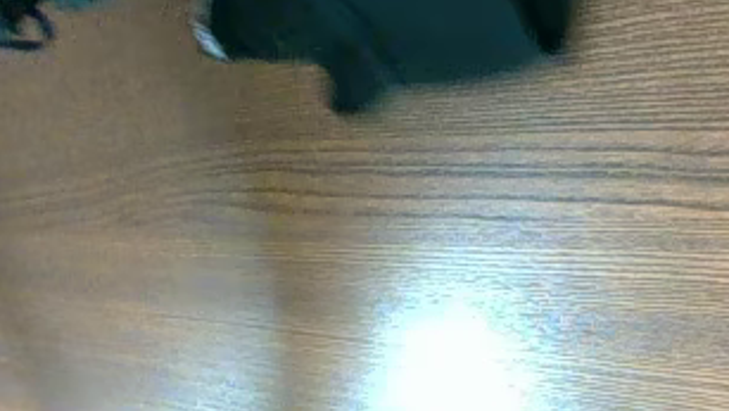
The distance from the camera to point <24, 181> is 58.8 centimeters.
Of point <656, 217> and point <134, 307>, nearest the camera position is point <656, 217>.
Of point <409, 24> and point <131, 200>, the camera is closer to point <409, 24>.
